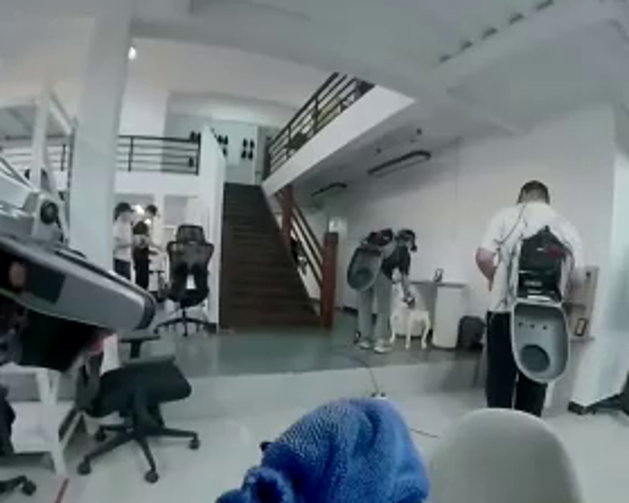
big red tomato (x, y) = can't see any big red tomato
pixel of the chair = (515, 465)
